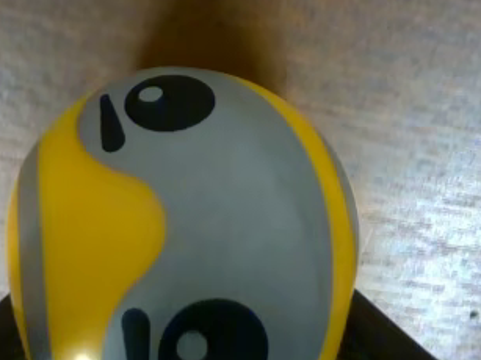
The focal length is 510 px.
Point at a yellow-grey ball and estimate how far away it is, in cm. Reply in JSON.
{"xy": [185, 237], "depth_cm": 6.3}
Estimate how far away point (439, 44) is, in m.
0.095
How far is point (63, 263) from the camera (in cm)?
6.3
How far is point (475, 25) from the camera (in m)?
0.093
